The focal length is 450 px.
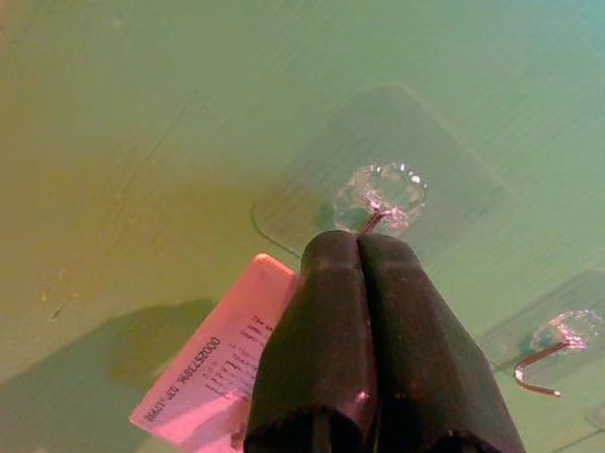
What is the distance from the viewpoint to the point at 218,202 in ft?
0.41

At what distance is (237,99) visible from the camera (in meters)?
0.11

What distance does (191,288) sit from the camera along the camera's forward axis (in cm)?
14.1

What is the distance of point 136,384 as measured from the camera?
0.17 metres

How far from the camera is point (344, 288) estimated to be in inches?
2.86

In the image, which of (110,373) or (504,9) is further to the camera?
(110,373)

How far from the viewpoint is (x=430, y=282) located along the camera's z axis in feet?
0.26

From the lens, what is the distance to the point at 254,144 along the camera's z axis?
11.4cm

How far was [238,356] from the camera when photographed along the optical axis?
12.1cm

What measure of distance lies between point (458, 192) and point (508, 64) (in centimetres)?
3.7

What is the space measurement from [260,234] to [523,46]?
0.09m

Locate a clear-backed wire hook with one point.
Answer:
(379,199)

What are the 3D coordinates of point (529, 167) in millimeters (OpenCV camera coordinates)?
(65, -17, 123)

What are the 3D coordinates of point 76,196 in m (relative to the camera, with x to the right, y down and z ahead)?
(-0.060, -0.008, 0.120)

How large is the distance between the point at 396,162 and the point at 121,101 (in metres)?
0.07

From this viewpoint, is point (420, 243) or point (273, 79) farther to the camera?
point (420, 243)

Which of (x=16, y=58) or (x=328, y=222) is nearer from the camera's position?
(x=16, y=58)
